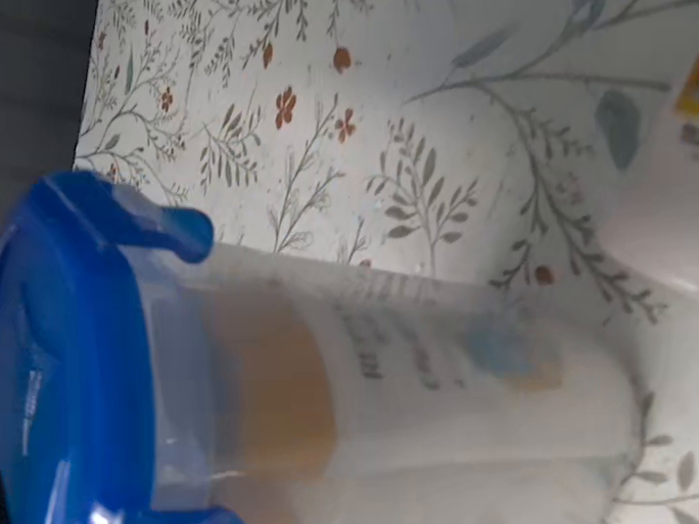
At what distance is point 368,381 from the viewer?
12.5 cm

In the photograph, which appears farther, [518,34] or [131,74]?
[131,74]

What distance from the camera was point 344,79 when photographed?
0.290 meters

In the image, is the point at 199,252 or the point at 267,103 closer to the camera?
the point at 199,252

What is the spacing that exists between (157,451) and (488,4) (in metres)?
0.192

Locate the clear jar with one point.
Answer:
(436,425)

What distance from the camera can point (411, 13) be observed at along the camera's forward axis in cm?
26.6

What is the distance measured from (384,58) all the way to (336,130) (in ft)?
0.107

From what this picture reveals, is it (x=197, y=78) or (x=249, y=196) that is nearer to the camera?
(x=249, y=196)

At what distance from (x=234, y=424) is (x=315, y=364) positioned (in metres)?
0.020

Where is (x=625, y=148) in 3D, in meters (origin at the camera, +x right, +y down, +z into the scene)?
(0.070, -0.027, 0.200)

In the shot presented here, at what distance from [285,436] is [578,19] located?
6.13 inches

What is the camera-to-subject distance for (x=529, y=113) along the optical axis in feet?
0.732

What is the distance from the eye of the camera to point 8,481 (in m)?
0.114

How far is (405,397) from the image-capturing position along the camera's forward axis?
131 mm

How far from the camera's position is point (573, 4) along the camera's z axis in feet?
0.711

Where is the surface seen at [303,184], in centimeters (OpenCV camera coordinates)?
(-2.3, -3.1, 30.5)

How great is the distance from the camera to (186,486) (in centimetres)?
9.4
